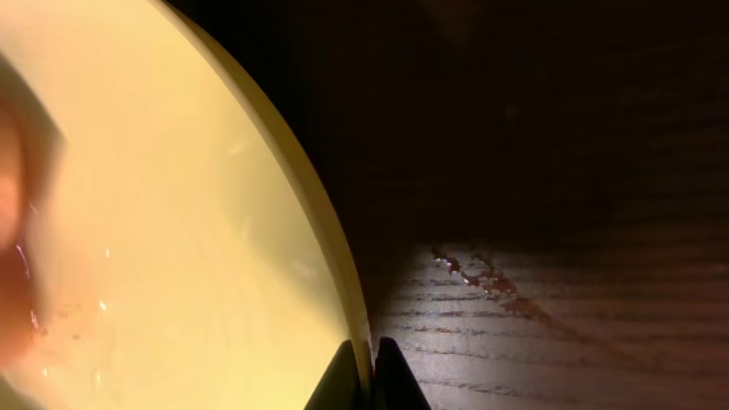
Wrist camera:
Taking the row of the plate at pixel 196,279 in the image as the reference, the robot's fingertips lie below it.
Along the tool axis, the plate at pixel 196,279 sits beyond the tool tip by 1.0 inches.
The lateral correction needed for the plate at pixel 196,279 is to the left.
